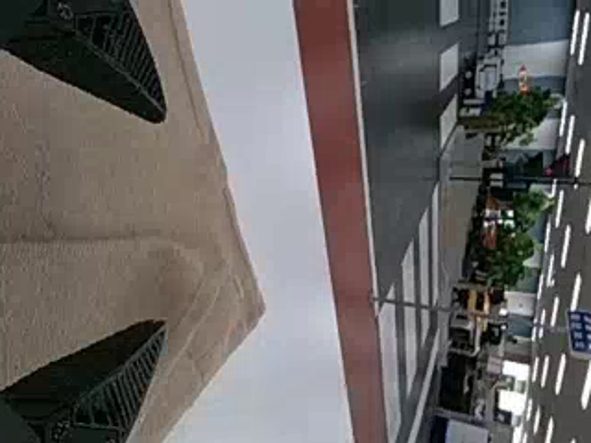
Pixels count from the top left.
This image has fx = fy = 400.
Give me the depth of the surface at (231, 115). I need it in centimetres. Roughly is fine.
Approximately 38 centimetres.
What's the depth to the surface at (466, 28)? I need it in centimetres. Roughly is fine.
It's roughly 813 centimetres from the lens.
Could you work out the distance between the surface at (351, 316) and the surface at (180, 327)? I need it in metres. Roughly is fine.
Around 3.04 metres.
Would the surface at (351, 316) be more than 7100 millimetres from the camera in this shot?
no
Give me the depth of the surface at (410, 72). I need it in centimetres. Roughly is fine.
Maybe 435 centimetres.
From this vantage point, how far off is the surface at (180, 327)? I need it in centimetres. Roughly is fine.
The camera is 33 centimetres from the surface at (180, 327).
